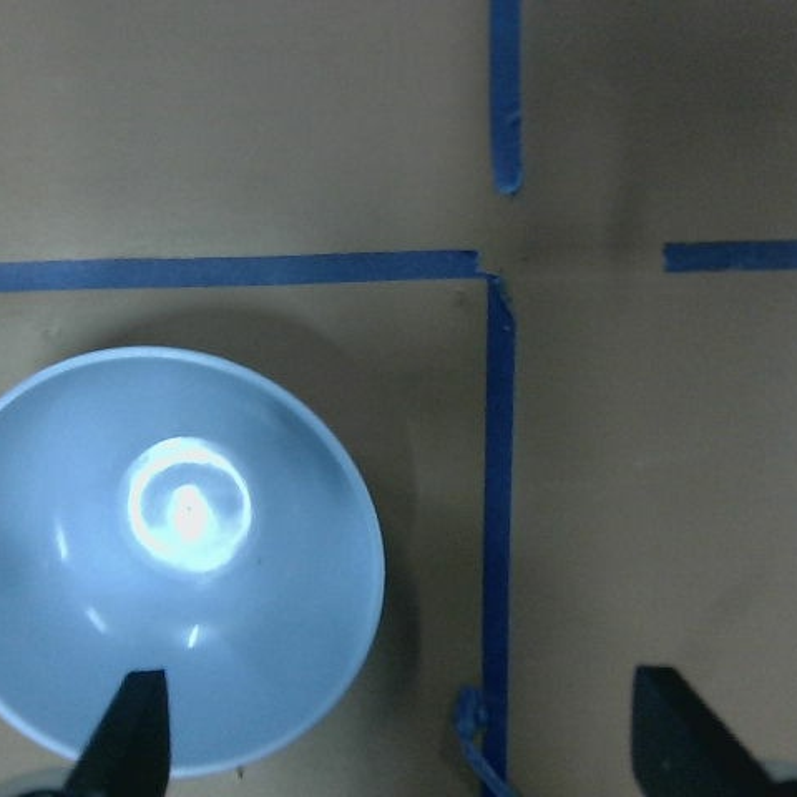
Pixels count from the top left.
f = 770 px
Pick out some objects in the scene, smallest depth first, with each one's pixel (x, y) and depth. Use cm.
1. blue tape strip: [515, 166], 25.4 cm
2. blue tape strip: [502, 326], 26.5 cm

